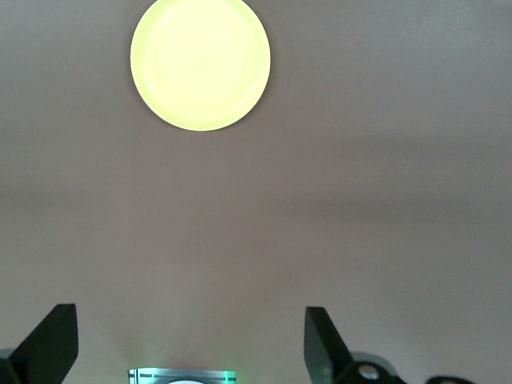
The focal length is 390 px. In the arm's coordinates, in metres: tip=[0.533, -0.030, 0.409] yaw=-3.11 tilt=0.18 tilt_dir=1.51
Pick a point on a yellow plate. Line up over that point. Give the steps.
Yellow plate: at (200, 59)
Spot straight below the gripper: (214, 134)
Offset right in the picture: about -0.016 m
Offset up in the picture: about 0.104 m
Picture right, in the arm's axes = (cos(yaw), sin(yaw)) = (cos(-3.11), sin(-3.11)) = (-1.000, -0.032)
Picture up, in the arm's axes = (-sin(yaw), cos(yaw)) = (0.032, -1.000)
Move = offset right * picture right + offset up * picture up = -0.016 * (-1.000, -0.032) + 0.104 * (0.032, -1.000) = (0.019, -0.103) m
Goal = tip + move = (0.533, -0.030) + (0.019, -0.103) = (0.552, -0.133) m
Length of the move = sqrt(0.019^2 + (-0.103)^2) = 0.105 m
Lined up before moving (within 0.02 m)? 0.105 >= 0.02, so no
